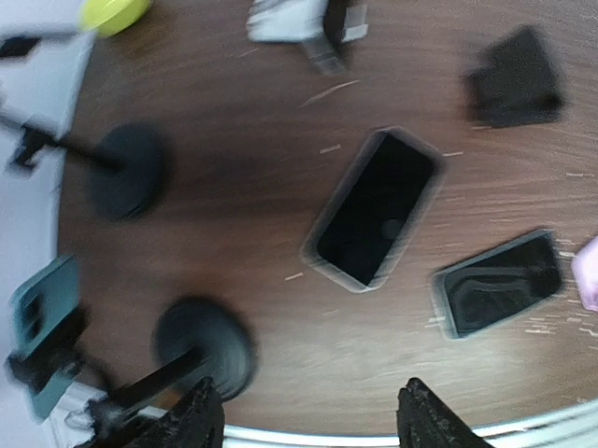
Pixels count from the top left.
> Please estimate how far the black phone at (x=500, y=280) lies ahead of the gripper tips along its pointing axis.
a) 16.2 cm
b) 30.7 cm
a) 16.2 cm
> Forward distance along the gripper's pointing direction, fingertips to the grey phone at (x=374, y=210)?
a) 43.3 cm
b) 20.4 cm
b) 20.4 cm
> Determine the left-right offset of the black phone at (x=500, y=280) from the fingertips.
a) 18.6 cm right
b) 18.6 cm left
a) 18.6 cm right
> Is the grey phone at (x=374, y=210) left or right of the gripper, and by how much?
a) 5.8 cm right
b) 5.8 cm left
a) 5.8 cm right
